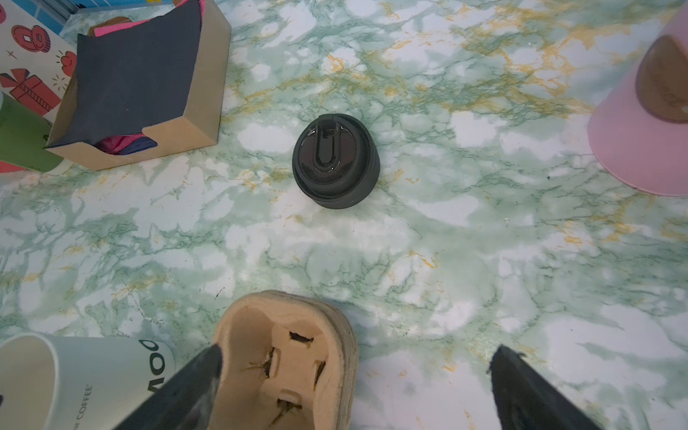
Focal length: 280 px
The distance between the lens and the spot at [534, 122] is 28.0 centimeters.
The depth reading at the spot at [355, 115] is 33.1 centimeters.
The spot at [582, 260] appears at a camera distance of 23.6 centimeters.
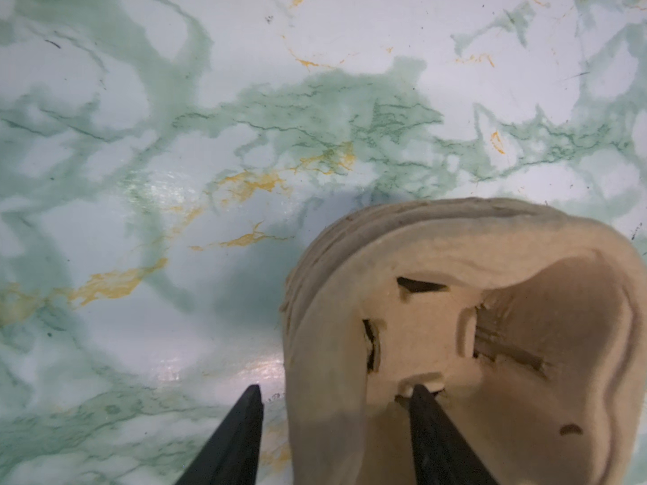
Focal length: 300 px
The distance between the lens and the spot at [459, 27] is 14.5 centimeters.
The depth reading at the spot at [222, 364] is 14.2 centimeters.
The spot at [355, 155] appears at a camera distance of 14.2 centimeters.
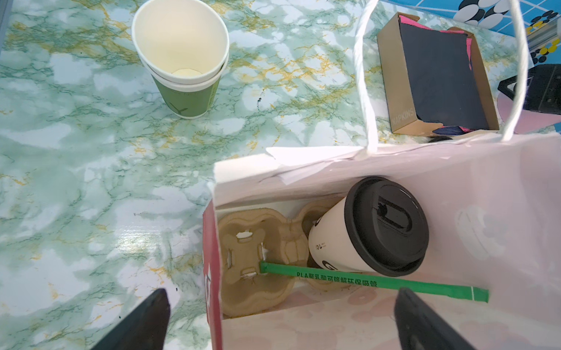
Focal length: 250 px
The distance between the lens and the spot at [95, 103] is 31.3 centimeters.
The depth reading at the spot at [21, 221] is 26.8 centimeters.
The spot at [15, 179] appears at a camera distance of 27.3 centimeters.
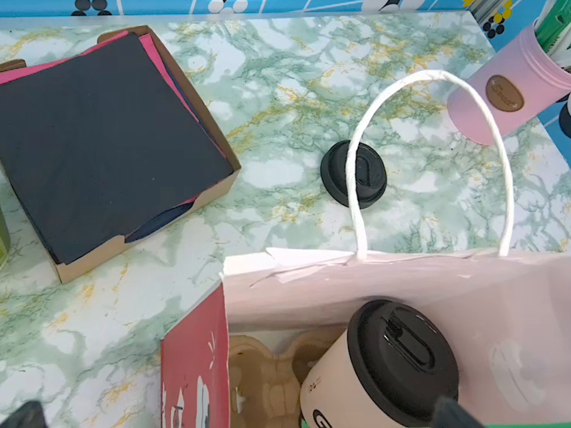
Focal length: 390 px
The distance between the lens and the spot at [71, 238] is 33.8 centimeters.
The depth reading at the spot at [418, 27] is 76.6 centimeters.
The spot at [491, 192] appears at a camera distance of 66.4 centimeters.
